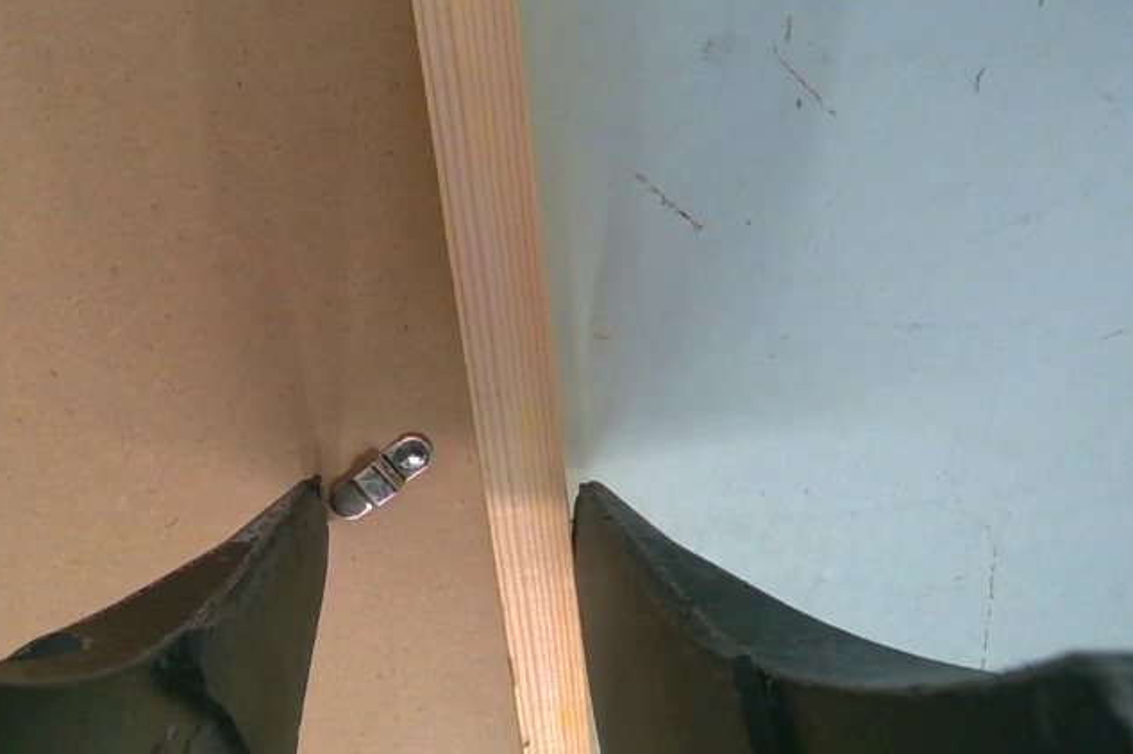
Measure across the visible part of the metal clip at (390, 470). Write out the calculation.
True size ~ 2.4 cm
Edge pixels: (337, 512), (429, 441)
Apparent size = sqrt((429 - 337)**2 + (512 - 441)**2) = 116 px
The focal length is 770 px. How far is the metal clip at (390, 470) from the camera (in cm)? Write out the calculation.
Depth = focal length * true size / apparent size = 770 * 2.4 / 116 = 15.9 cm
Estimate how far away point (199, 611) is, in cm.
8.4
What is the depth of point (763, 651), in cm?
7.2
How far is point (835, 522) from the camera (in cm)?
16.0
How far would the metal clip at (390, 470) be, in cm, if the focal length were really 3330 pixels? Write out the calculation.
Depth = focal length * true size / apparent size = 3330 * 2.4 / 116 = 68.9 cm
